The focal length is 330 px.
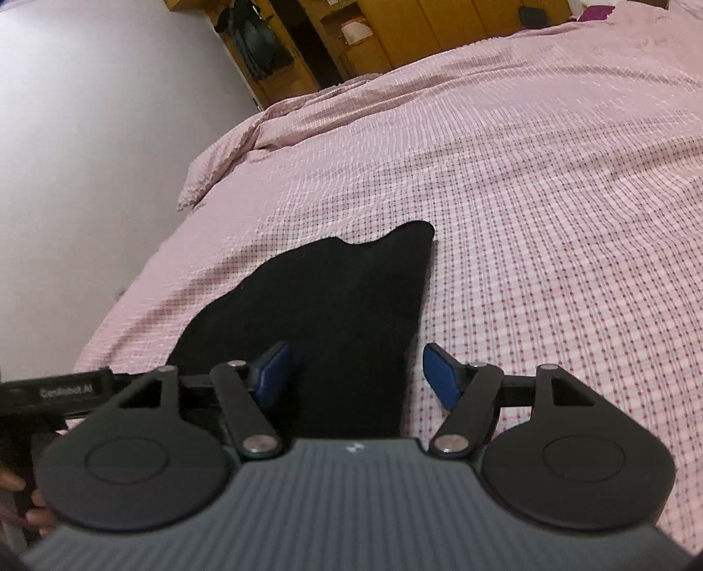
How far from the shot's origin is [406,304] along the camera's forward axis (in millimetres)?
190

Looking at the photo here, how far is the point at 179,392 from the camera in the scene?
74 millimetres

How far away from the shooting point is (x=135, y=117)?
5.199 feet

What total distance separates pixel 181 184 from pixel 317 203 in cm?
196.6

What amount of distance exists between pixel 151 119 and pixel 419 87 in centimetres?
194.6

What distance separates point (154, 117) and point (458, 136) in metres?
2.244

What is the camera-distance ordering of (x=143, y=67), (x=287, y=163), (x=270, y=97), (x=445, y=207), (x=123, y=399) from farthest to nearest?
(x=270, y=97) > (x=143, y=67) > (x=287, y=163) > (x=445, y=207) > (x=123, y=399)

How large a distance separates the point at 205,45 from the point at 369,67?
1.591 metres

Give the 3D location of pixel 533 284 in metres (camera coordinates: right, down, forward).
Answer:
(0.106, 0.005, 0.178)

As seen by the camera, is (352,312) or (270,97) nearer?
(352,312)

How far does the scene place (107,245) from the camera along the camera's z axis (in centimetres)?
138.1

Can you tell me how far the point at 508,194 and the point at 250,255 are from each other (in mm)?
301

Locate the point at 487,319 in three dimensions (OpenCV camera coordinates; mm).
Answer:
(74, 25, 176)

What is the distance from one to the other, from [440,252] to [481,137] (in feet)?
0.651

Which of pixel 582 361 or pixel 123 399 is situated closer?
pixel 123 399

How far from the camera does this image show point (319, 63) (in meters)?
2.517

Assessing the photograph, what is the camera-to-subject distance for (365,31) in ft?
6.658

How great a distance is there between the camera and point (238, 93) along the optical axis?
260.2 centimetres

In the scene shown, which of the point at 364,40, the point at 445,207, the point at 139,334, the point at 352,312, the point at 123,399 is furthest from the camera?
the point at 364,40

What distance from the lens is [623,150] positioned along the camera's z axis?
0.208 m

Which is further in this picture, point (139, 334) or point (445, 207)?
point (139, 334)

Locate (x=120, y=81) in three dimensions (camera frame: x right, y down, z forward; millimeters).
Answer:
(-1588, -1307, 1447)

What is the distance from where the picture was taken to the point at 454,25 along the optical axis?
1.795 metres
